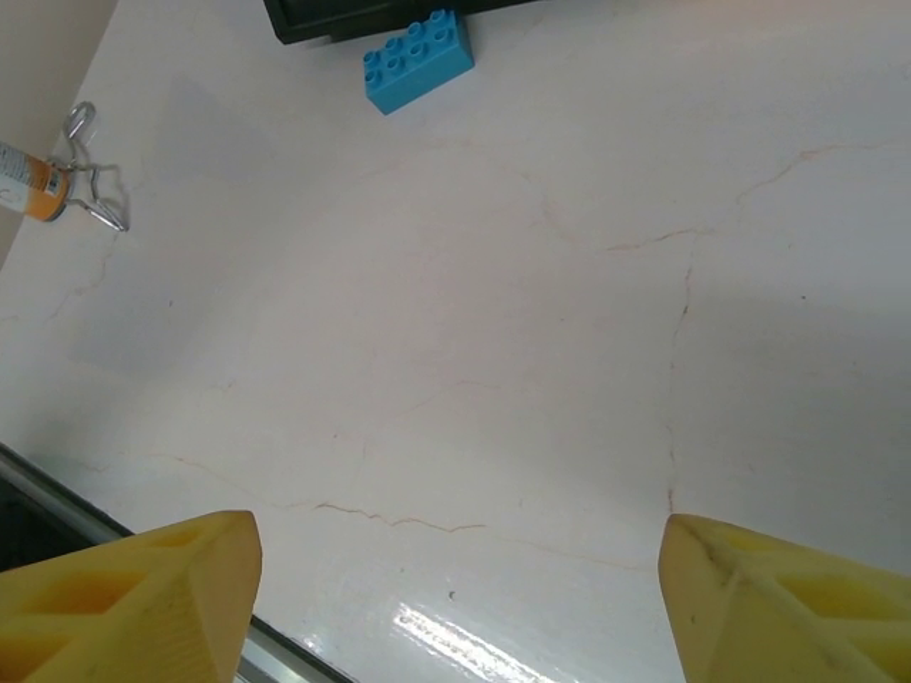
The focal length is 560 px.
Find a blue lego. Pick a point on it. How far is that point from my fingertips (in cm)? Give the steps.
Where the fingertips would meet: at (460, 541), depth ≈ 9.4 cm
Blue lego: at (424, 57), depth ≈ 31.4 cm
Ahead = object depth − fingertip depth = 31.4 − 9.4 = 22.0 cm
Right of the fingertips ≈ -1.7 cm
Down from the fingertips ≈ -19.4 cm
Distance = √(ahead² + right² + down²) = √(22.0² + (-1.7)² + (-19.4)²) = 29.4 cm
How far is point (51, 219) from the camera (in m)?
0.542
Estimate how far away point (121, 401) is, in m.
0.401
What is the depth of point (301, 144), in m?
0.379
